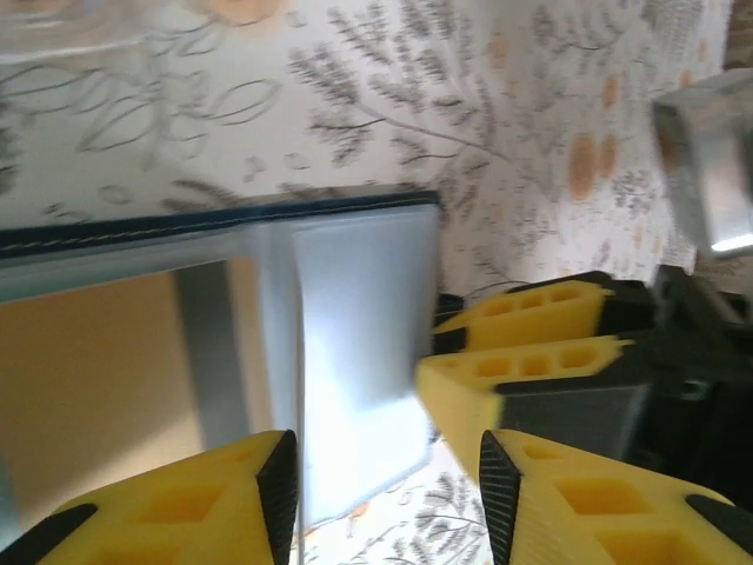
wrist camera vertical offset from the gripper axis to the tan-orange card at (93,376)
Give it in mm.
Up 14 millimetres.

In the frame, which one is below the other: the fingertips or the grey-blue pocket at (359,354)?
The fingertips.

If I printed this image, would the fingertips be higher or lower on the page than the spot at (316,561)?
Higher.

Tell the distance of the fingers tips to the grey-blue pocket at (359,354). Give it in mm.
About 51 millimetres.

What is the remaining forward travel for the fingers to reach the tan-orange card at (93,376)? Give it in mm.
About 6 millimetres.

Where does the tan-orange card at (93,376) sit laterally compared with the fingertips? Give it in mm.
Left 61 millimetres.

